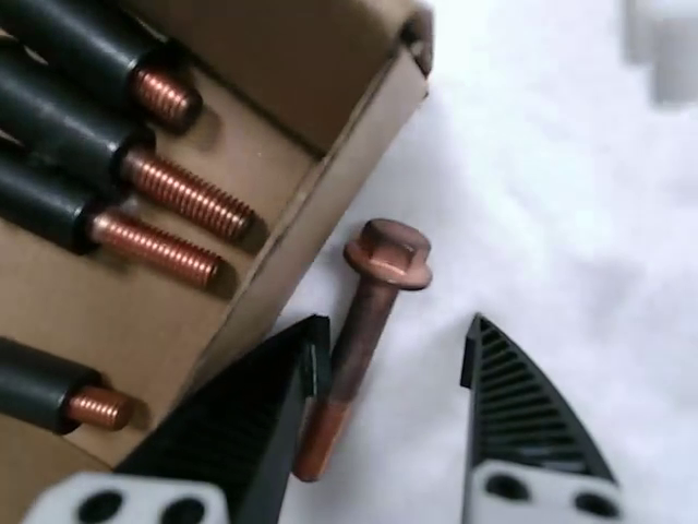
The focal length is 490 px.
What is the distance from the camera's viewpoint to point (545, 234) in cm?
11.4

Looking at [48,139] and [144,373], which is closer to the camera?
[48,139]

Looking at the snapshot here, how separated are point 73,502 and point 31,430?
9.1 cm

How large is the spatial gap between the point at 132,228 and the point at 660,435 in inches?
5.40

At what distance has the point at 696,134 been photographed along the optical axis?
0.104 m

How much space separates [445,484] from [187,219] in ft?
0.322

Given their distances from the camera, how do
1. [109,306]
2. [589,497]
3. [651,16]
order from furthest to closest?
[109,306], [651,16], [589,497]

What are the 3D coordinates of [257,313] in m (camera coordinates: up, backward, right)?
(-0.011, -0.102, -0.019)

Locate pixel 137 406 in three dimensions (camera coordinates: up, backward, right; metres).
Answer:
(-0.041, -0.141, -0.060)

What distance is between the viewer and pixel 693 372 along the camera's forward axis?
117 millimetres

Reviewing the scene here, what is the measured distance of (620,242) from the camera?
11.2cm

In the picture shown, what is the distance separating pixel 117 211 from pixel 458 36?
0.087 metres

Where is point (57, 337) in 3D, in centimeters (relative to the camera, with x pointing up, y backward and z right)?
(-2.1, -13.8, -8.1)

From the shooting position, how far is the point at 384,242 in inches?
4.12

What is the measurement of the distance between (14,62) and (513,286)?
0.122 metres

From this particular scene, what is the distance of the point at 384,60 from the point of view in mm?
67

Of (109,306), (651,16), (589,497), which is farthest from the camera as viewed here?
(109,306)

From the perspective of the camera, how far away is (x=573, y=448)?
0.275ft

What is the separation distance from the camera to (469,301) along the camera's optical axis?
12.1cm

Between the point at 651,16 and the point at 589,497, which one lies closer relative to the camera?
the point at 589,497

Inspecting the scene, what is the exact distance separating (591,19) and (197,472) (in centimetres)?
11.5

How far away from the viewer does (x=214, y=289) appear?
0.419 feet

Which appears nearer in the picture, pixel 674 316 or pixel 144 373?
pixel 674 316
